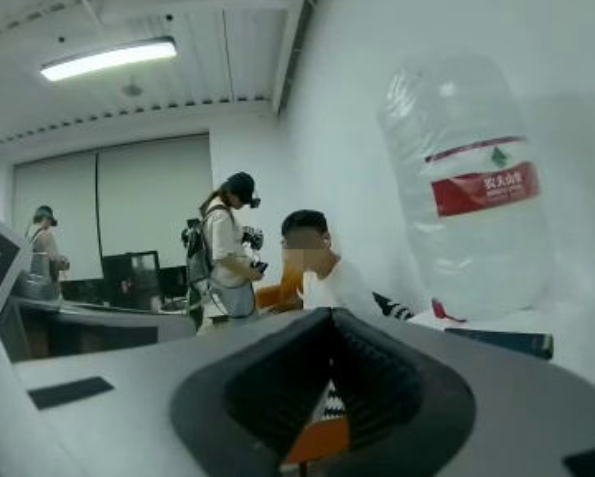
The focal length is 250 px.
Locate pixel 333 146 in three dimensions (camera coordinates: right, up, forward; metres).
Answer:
(0.230, 0.603, 1.547)

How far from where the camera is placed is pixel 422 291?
89.7 centimetres

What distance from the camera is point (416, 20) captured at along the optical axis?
0.56 m

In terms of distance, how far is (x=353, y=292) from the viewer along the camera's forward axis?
3.261 feet

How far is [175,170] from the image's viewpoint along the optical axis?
314.9cm

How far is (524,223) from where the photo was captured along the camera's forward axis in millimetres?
278

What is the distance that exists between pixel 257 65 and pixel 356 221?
2.14 m

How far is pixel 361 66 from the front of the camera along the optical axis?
98.5 centimetres

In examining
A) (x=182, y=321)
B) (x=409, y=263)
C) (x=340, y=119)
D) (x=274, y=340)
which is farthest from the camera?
(x=340, y=119)

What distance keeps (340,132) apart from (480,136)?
1.23m

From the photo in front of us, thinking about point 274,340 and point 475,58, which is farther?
point 475,58

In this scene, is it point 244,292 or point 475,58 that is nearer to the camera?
point 475,58

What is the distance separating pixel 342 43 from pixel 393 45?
1.823ft

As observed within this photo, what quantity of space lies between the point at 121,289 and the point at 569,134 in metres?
3.67

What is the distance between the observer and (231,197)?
67.65 inches

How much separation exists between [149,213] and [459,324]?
3587 mm

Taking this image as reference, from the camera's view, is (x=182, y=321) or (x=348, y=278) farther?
(x=348, y=278)

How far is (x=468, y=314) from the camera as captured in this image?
1.154 feet

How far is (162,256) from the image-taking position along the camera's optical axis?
3198 millimetres

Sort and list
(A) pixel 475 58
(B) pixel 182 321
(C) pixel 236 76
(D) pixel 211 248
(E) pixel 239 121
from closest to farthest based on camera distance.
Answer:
(B) pixel 182 321
(A) pixel 475 58
(D) pixel 211 248
(C) pixel 236 76
(E) pixel 239 121

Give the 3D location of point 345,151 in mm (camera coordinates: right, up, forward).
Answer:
(275, 511, 1383)

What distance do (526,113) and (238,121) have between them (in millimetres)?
3258

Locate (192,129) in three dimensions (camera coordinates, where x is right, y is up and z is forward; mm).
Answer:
(-1429, 1366, 3012)
